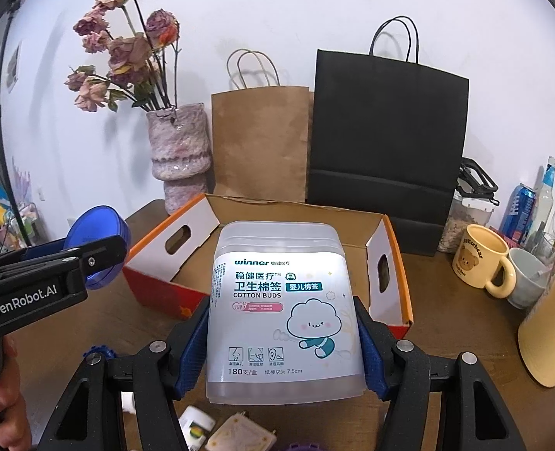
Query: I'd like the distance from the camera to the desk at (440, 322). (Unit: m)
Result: Somewhere near 0.241 metres.
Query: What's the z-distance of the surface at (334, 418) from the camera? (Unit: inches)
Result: 6.2 inches from the camera.
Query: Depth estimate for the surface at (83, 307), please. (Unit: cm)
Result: The camera is 25.2 centimetres from the surface at (83, 307).
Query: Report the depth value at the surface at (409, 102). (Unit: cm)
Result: Around 27.9 centimetres.
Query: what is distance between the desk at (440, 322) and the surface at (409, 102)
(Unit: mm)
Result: Straight line: 314 millimetres.
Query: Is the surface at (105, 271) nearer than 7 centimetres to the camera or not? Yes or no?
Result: no
